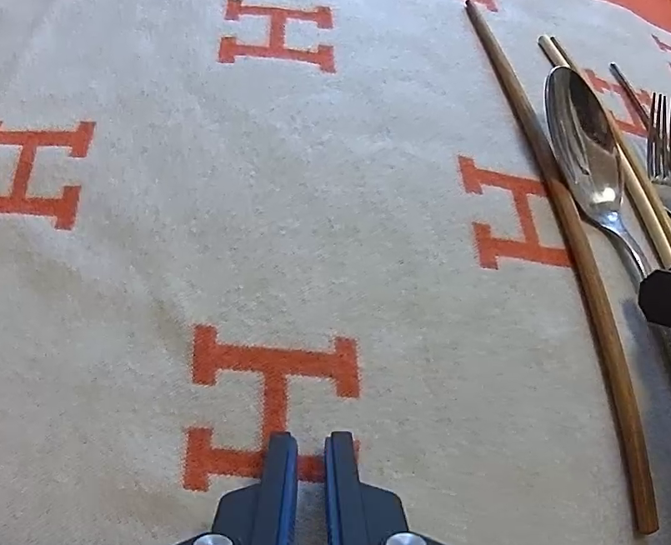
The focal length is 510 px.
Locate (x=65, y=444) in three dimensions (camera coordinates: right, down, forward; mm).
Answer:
(-71, 45, 116)

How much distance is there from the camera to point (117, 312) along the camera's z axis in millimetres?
134

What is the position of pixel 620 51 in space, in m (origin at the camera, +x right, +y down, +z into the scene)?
(0.164, -0.129, 0.243)

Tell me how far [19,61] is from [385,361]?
0.602ft

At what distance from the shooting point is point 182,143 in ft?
0.531

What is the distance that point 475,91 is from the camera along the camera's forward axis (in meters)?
0.197

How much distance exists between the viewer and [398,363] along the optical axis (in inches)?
5.60

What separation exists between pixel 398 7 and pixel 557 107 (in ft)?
0.297

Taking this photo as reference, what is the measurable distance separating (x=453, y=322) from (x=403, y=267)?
2.3 centimetres

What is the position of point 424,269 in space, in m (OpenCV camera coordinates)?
(0.027, -0.001, 0.157)

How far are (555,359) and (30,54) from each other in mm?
229

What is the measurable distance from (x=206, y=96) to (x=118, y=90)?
0.109ft

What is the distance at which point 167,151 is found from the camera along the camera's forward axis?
15.9 centimetres

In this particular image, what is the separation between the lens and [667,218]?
0.184 m

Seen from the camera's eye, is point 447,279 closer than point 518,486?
No

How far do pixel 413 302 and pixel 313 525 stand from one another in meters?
0.070

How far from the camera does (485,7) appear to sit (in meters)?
0.229

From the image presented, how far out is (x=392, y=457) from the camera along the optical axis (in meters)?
0.131

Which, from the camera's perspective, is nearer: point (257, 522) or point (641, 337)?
point (257, 522)

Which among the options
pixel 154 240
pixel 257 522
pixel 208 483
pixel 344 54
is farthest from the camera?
pixel 344 54

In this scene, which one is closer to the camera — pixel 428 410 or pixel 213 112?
pixel 428 410

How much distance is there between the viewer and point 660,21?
0.923ft

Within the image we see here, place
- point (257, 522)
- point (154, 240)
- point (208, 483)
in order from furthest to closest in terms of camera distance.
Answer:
point (154, 240)
point (208, 483)
point (257, 522)
